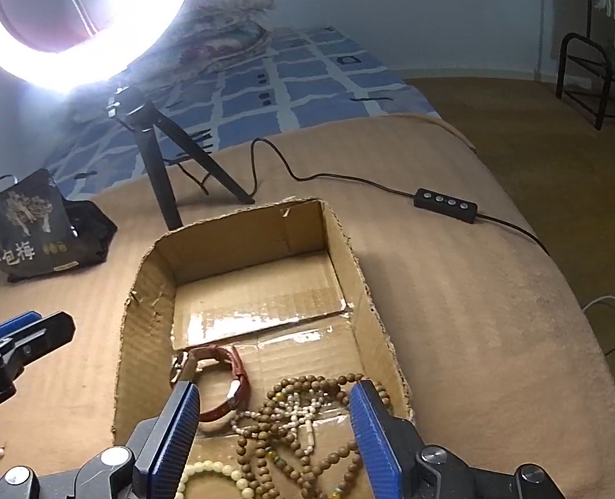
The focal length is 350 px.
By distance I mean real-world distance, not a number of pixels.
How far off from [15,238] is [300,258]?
398 millimetres

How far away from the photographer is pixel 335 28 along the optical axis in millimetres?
1192

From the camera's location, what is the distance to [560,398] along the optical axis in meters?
0.201

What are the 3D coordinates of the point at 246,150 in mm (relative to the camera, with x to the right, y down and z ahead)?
(-89, -153, 514)

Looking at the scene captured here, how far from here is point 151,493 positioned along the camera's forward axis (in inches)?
2.31

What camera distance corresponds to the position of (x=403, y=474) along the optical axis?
6.7 cm

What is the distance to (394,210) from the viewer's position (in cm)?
36.7

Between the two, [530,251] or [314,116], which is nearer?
[530,251]

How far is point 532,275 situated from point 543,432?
0.148 meters

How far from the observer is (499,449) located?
18.7 centimetres

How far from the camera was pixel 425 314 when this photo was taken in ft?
0.898

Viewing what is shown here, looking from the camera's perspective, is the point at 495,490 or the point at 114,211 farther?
the point at 114,211

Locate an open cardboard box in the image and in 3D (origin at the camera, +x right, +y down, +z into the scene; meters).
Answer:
[247,216], at (-0.052, -0.030, 0.302)

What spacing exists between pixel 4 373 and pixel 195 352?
169 mm

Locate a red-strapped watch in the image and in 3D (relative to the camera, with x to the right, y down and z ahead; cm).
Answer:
[236,374], at (-5.0, 9.0, 23.8)

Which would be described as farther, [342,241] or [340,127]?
[340,127]

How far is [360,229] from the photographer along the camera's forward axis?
1.162ft

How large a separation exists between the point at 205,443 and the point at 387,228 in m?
0.258

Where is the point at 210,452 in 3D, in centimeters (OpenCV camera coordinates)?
(-6.7, 14.3, 21.0)
